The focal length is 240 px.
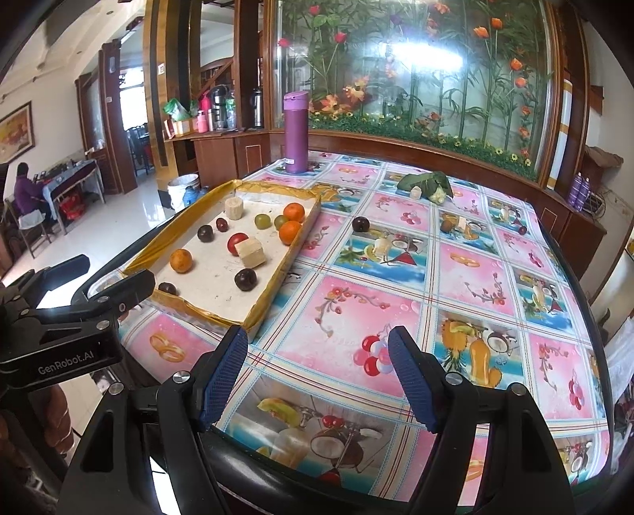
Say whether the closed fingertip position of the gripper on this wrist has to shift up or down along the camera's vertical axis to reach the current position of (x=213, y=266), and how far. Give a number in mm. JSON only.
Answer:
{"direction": "up", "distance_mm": 34}

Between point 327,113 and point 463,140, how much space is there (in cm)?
82.6

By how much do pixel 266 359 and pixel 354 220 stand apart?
25.4cm

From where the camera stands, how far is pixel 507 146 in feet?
3.159

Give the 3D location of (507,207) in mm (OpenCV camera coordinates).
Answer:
(504, -150, 481)

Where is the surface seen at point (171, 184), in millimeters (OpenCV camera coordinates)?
(-1236, -695, 1760)

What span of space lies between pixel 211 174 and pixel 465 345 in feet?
6.083

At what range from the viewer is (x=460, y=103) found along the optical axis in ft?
3.158

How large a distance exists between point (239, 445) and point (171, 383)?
12.1 centimetres

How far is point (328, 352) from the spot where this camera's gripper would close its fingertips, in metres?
0.099

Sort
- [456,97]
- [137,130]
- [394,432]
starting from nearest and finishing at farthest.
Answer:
[394,432] < [456,97] < [137,130]

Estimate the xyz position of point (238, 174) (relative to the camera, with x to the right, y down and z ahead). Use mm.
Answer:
(-530, -623, 1548)

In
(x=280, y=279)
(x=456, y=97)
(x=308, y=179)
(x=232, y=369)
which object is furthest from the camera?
(x=456, y=97)

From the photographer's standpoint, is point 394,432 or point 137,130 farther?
point 137,130

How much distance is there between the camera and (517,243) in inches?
14.85

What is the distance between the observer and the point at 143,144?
305.9cm

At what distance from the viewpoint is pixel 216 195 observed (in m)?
0.401

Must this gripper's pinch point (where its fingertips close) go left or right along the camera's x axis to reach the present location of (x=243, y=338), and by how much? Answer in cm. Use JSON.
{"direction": "left", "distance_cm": 3.5}

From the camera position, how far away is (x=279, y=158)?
1.526 metres

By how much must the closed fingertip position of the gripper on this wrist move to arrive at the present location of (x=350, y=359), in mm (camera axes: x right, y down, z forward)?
(31, 51, 81)

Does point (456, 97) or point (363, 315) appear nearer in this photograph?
point (363, 315)

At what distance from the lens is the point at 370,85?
108.6cm

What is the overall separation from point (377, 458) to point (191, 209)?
39.8 cm

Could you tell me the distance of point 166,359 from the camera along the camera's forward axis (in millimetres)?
193

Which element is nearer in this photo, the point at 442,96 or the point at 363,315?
the point at 363,315

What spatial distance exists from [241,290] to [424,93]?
1.419 metres

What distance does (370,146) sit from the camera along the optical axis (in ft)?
4.130
